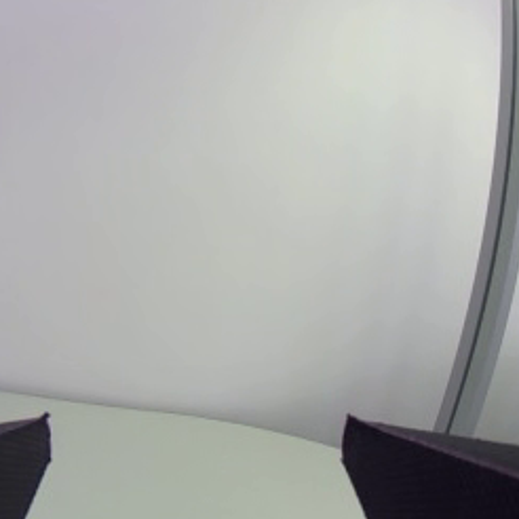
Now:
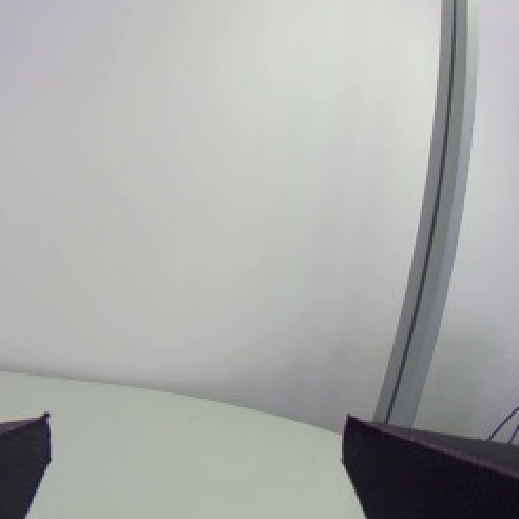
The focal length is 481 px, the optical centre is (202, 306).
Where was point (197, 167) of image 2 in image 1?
[254, 190]
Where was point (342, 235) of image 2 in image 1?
[400, 258]
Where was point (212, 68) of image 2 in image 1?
[268, 86]
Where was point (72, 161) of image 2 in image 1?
[126, 185]
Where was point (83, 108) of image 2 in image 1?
[135, 130]
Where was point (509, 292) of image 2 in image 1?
out of view
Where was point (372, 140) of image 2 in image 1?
[431, 159]
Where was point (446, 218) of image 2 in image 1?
[507, 250]
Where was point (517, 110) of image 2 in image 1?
out of view
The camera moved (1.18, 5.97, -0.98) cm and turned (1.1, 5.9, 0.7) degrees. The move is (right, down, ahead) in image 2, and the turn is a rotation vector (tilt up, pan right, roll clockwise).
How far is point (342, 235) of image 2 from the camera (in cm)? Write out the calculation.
Same point in image 1: (400, 258)
Lens distortion: too large to triangulate
Estimated depth: about 90.1 cm
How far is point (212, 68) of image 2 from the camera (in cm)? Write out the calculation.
Same point in image 1: (268, 86)
Lens distortion: too large to triangulate
Estimated depth: about 77.2 cm
